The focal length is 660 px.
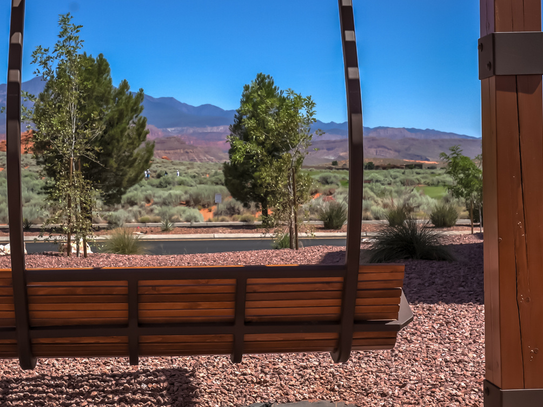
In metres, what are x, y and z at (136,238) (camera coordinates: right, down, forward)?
(-2.59, 0.67, 12.32)

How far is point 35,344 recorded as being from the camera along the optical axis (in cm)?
302

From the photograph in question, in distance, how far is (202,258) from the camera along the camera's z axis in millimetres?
9069

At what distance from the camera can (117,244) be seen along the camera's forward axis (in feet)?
37.8

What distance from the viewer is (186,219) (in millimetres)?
26021

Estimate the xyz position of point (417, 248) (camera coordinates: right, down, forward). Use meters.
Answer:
(1.96, 0.61, 9.29)

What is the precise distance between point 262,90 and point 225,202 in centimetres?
1152

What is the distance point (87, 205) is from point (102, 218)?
12548mm

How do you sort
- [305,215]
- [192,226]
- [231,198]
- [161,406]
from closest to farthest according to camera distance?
[161,406]
[305,215]
[192,226]
[231,198]

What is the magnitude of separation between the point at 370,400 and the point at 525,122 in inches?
77.7

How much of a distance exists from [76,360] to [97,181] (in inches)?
612

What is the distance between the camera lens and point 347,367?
4979mm

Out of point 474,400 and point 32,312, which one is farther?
point 474,400

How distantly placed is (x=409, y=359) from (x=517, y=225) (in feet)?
7.29

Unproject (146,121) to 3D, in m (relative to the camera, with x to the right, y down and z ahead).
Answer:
(-4.22, -2.74, 21.63)

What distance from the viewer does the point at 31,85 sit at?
11732 mm

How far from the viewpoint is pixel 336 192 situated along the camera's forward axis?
116 feet

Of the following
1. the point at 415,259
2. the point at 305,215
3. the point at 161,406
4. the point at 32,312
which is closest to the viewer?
the point at 32,312

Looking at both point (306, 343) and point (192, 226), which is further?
point (192, 226)

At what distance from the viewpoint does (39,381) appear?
4.28m

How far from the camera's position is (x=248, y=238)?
18678mm

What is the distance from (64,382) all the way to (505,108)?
3.13 metres

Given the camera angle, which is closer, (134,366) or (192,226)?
(134,366)
